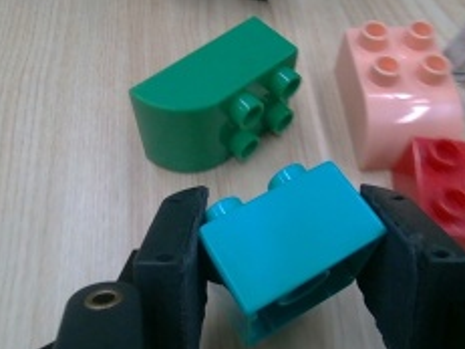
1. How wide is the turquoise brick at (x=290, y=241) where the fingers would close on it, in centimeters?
A gripper closing on the turquoise brick at (x=290, y=241) needs an opening of about 3.0 centimeters.
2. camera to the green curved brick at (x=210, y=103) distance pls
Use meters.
The green curved brick at (x=210, y=103) appears at a camera distance of 0.118 meters.
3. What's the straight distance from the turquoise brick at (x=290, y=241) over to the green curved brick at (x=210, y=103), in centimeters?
As the crow flies, the turquoise brick at (x=290, y=241) to the green curved brick at (x=210, y=103) is 5.3 centimeters.
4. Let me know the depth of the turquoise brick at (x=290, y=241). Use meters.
The turquoise brick at (x=290, y=241) sits 0.080 meters from the camera.
